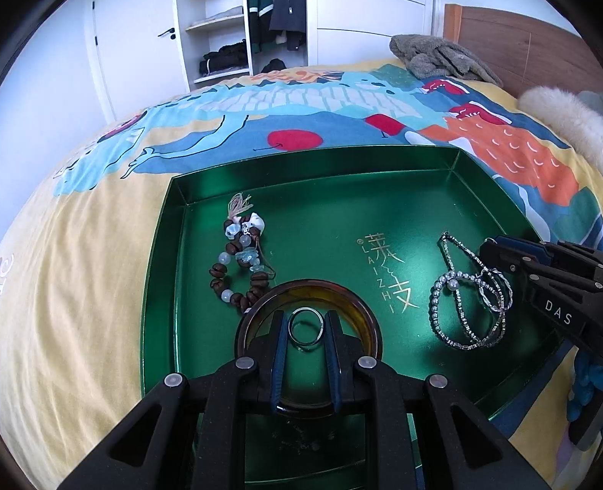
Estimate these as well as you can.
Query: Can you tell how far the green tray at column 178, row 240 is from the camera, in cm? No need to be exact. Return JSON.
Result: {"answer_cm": 16}
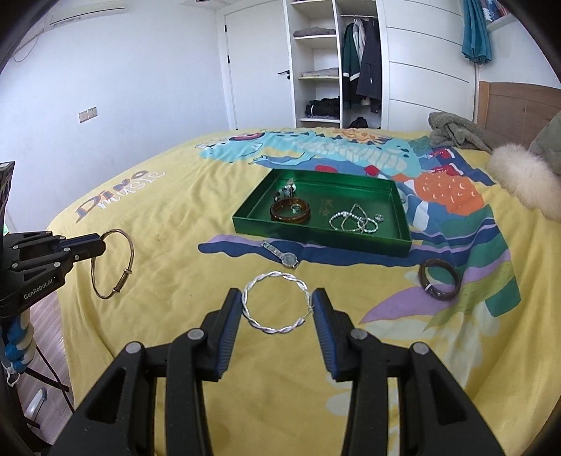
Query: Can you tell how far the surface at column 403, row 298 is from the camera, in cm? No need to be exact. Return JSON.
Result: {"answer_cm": 24}
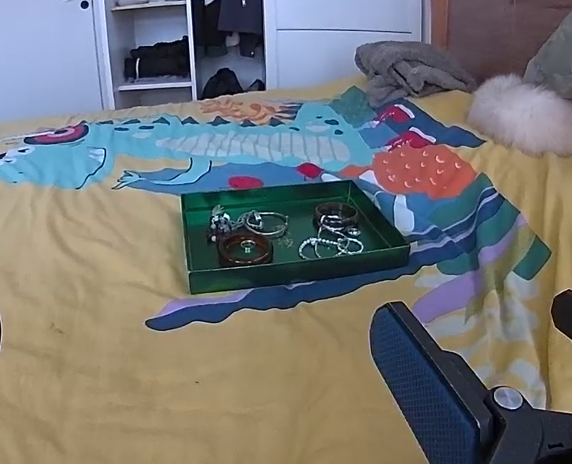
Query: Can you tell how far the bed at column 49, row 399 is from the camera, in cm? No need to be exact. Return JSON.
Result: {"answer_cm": 36}
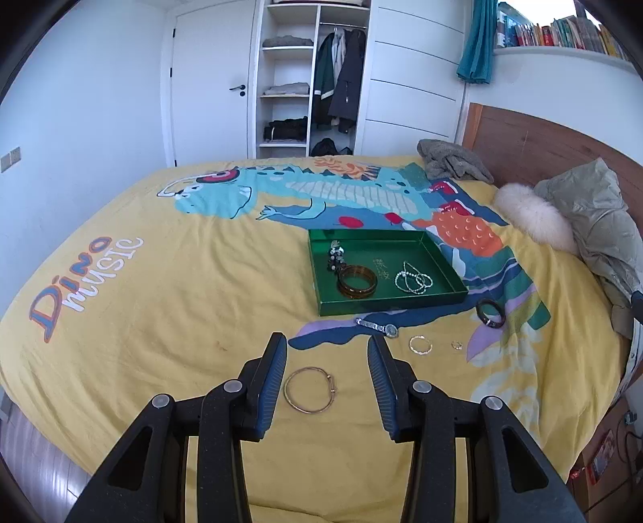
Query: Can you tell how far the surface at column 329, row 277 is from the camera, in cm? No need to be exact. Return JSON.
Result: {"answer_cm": 49}
